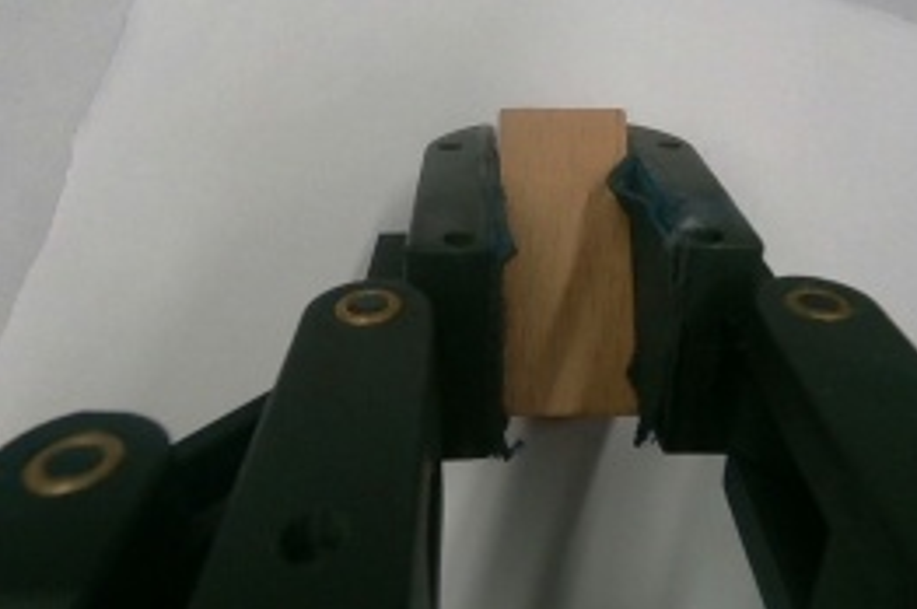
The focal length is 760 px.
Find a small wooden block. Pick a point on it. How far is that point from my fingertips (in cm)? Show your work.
Where the fingertips would meet: at (548, 212), depth ≈ 10.8 cm
Small wooden block: at (568, 264), depth ≈ 9.6 cm
Forward = object depth − fingertip depth = 9.6 − 10.8 = -1.2 cm
Right of the fingertips ≈ 0.2 cm
Down from the fingertips ≈ 0.7 cm
Total distance = √(forward² + right² + down²) = √((-1.2)² + 0.2² + 0.7²) = 1.4 cm
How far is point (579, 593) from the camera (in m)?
0.100
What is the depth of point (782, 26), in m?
0.118
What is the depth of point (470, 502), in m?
0.102
